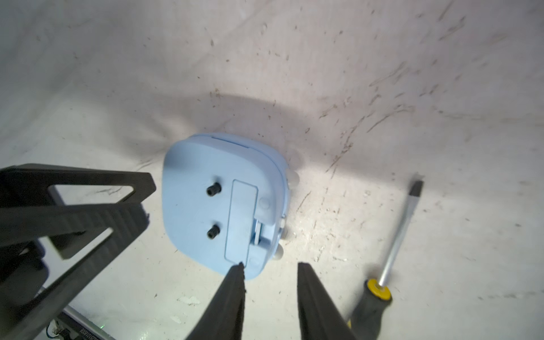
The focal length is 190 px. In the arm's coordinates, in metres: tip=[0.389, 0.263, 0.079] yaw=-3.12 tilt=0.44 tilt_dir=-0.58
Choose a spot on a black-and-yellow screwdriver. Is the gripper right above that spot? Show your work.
Black-and-yellow screwdriver: at (365, 320)
Where the gripper would land: (297, 218)
Error right in the picture ≈ 0.053 m
Error up in the picture ≈ -0.056 m
Picture right, in the arm's axes = (cos(yaw), sin(yaw)) = (cos(-3.12), sin(-3.12)) = (-1.000, -0.022)
Picture up, in the arm's axes = (-sin(yaw), cos(yaw)) = (0.022, -1.000)
Move = error right × picture right + error up × picture up = 0.053 × (-1.000, -0.022) + (-0.056) × (0.022, -1.000) = (-0.054, 0.055) m
Target = tip + move = (0.389, 0.263) + (-0.054, 0.055) = (0.335, 0.318) m
Length of the move = √((-0.054)² + 0.055²) = 0.077 m
Lined up (within 0.02 m)? 0.077 ≥ 0.02, so no
